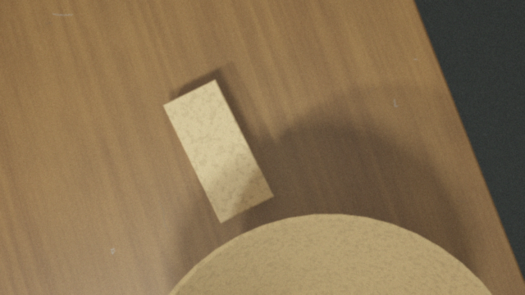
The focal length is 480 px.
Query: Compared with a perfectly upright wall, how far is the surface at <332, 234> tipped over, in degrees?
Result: 28
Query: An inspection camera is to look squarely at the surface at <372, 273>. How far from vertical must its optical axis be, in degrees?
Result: 60
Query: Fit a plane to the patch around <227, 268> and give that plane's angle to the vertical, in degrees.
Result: 28
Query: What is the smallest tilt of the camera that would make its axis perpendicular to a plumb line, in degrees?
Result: 84
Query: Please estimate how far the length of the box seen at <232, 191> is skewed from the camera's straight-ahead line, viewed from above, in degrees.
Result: 27
